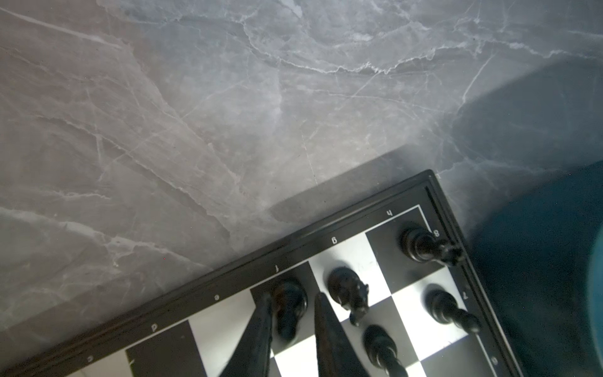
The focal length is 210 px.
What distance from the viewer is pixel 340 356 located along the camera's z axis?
0.061 meters

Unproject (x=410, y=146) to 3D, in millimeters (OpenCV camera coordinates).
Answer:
(81, -25, 148)

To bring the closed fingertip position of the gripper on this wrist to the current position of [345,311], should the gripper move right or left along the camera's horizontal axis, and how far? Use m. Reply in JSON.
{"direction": "right", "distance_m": 0.029}

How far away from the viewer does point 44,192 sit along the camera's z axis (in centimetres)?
13.9

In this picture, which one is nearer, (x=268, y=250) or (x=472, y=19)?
(x=268, y=250)

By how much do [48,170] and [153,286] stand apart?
0.102 m

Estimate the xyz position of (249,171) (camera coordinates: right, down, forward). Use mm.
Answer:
(-31, -8, 144)

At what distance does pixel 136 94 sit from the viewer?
0.482ft

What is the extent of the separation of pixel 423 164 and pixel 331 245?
0.286 ft

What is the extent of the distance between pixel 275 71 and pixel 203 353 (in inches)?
6.62

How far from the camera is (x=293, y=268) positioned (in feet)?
0.387

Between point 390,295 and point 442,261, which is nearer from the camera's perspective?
point 442,261

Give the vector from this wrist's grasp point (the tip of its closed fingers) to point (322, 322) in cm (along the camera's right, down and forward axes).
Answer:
(1.1, -0.5, -1.9)

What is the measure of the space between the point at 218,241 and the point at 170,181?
0.050 metres

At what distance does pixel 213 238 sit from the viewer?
139 millimetres

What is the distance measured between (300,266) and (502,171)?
0.154 m

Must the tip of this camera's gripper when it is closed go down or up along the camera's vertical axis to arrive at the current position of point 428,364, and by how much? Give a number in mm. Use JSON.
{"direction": "down", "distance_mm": 41}

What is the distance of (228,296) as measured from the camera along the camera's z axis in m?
0.116

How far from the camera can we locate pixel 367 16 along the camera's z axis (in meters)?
0.157

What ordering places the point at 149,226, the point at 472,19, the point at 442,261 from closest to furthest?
the point at 442,261
the point at 149,226
the point at 472,19

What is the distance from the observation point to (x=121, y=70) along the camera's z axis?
14.8 cm

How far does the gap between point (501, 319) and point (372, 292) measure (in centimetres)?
7.3

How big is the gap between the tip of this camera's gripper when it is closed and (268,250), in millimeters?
33

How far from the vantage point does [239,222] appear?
0.140m

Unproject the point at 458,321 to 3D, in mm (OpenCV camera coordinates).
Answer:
(78, 61, 100)

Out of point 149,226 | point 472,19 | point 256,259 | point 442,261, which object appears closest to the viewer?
point 442,261
